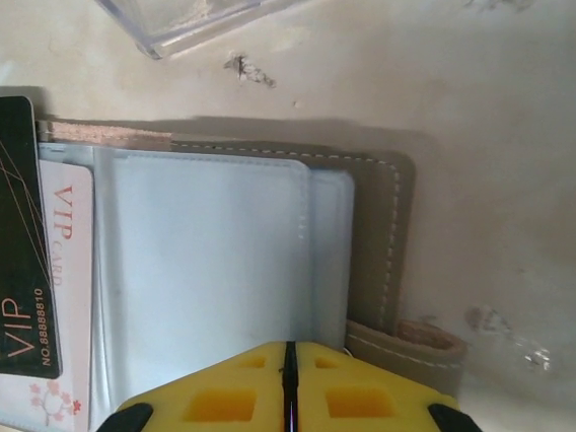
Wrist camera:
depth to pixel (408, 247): 9.4cm
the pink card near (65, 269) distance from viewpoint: 11.6cm
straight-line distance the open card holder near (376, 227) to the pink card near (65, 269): 9.0cm
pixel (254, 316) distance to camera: 10.1cm
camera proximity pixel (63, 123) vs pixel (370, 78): pixel (370, 78)
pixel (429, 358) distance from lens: 9.6cm
